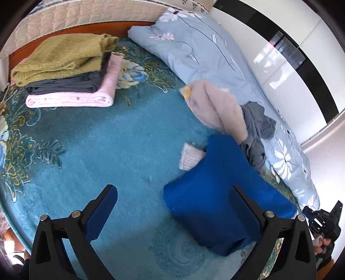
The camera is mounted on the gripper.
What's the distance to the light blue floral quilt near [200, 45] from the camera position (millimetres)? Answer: 547 mm
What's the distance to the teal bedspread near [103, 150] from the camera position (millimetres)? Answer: 266 mm
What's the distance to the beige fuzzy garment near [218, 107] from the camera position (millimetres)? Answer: 363 mm
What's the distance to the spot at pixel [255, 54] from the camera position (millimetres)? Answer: 981 mm
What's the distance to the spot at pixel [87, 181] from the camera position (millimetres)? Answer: 220 mm
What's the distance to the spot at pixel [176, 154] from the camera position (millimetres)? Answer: 339 mm
